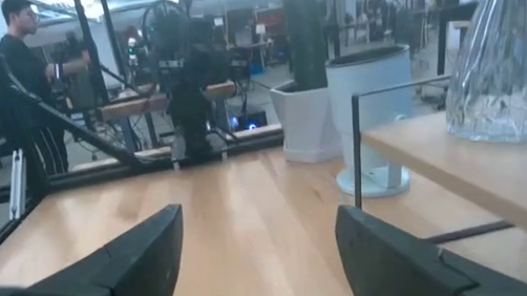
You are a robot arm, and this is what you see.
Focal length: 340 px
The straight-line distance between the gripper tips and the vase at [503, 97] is 213 millimeters.
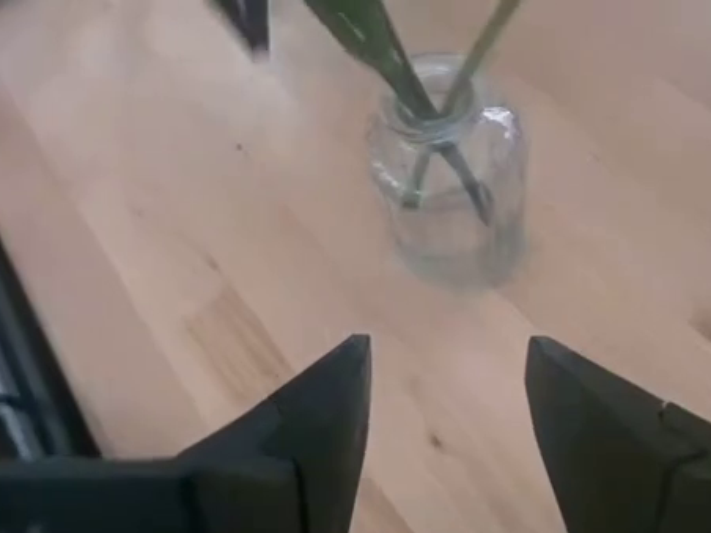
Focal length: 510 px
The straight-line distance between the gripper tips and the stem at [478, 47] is 237 millimeters.
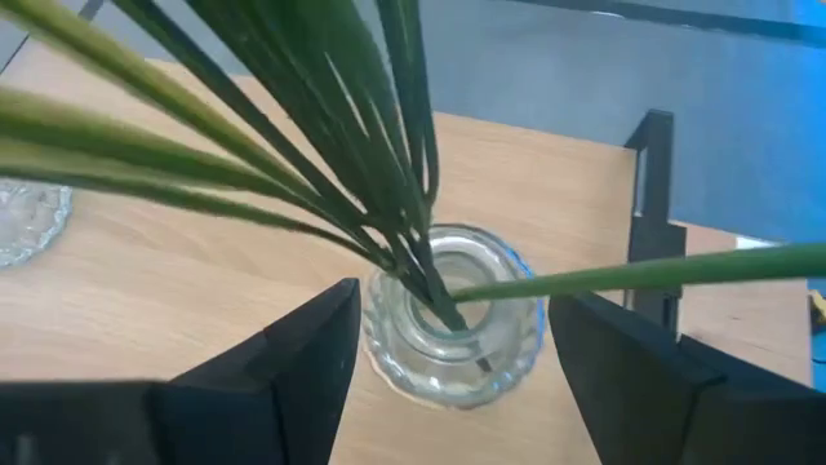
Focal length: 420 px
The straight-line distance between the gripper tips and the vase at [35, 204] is 250 millimeters.
